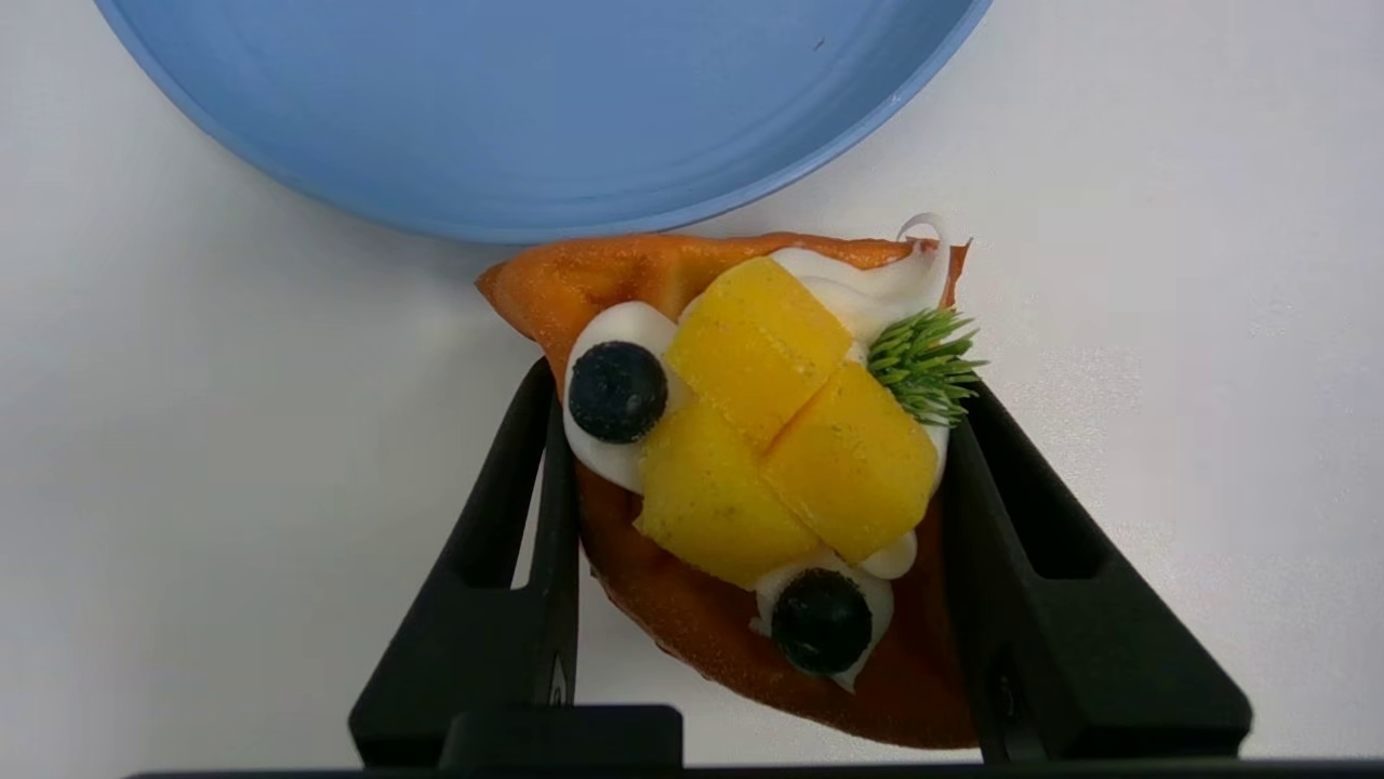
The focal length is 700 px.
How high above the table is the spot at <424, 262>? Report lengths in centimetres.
Approximately 0.0 cm

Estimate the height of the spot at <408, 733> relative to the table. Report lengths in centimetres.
Approximately 8.3 cm

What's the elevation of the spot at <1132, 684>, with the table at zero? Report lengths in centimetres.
Approximately 8.1 cm

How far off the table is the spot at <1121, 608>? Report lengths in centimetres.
Approximately 7.3 cm

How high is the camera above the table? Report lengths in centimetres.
Approximately 15.3 cm

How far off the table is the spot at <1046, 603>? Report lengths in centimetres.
Approximately 7.2 cm

